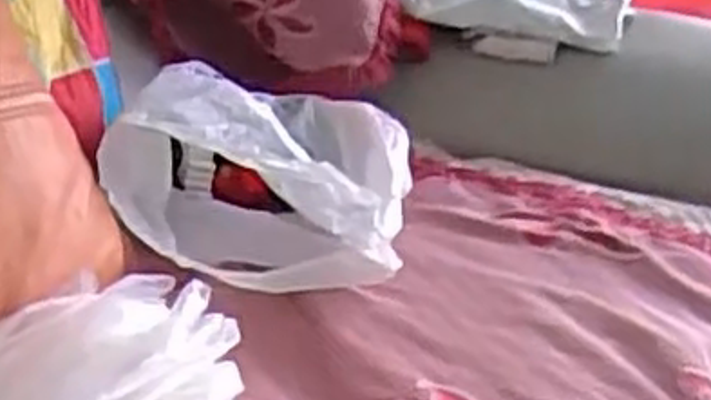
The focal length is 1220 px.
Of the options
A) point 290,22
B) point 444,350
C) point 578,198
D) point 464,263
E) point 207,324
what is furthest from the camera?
point 290,22

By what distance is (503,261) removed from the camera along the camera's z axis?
1138mm

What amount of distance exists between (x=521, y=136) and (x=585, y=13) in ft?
0.714

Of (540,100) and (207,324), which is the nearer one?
(207,324)

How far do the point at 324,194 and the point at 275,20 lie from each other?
358 millimetres

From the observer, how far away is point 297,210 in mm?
1108

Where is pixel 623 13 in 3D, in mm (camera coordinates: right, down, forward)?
(326, -229, 1521)

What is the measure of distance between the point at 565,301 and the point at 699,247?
211 millimetres

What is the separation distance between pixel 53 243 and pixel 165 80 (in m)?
0.245

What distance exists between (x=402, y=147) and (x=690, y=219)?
30.6 cm

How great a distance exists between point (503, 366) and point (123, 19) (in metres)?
0.622

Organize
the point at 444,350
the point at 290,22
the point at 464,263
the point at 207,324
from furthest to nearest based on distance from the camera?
the point at 290,22, the point at 464,263, the point at 444,350, the point at 207,324

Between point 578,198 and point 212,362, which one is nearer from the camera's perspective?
point 212,362

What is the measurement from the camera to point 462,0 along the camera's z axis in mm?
1462

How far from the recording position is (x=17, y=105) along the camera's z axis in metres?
0.909

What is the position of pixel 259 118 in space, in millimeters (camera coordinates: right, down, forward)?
(-88, -75, 1118)

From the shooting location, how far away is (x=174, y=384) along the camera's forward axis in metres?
0.805

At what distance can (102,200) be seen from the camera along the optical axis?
991 millimetres

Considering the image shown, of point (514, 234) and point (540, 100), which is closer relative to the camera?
point (514, 234)

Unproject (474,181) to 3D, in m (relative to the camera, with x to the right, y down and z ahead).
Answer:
(0.121, -0.019, 1.270)

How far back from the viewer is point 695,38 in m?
1.449

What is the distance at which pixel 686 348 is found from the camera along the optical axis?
3.423 feet

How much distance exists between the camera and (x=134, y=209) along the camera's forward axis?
3.545ft
